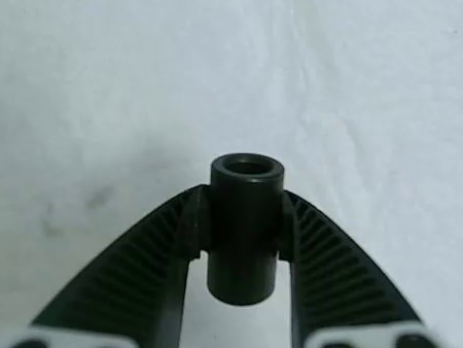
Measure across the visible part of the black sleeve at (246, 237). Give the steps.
Actual span ≈ 4.4 cm
Endpoints: (245, 305), (248, 154)
Span in the image = √((248 − 245)² + (305 − 154)²) = 151 px
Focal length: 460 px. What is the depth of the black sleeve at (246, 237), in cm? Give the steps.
Depth = focal length × actual span ÷ span in the image = 460 × 4.4 ÷ 151 = 13.4 cm
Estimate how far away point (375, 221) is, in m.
0.173
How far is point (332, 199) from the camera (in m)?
0.175
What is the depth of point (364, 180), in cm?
17.6
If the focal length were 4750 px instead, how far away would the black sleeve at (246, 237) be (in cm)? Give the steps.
Depth = focal length × actual span ÷ span in the image = 4750 × 4.4 ÷ 151 = 138.4 cm
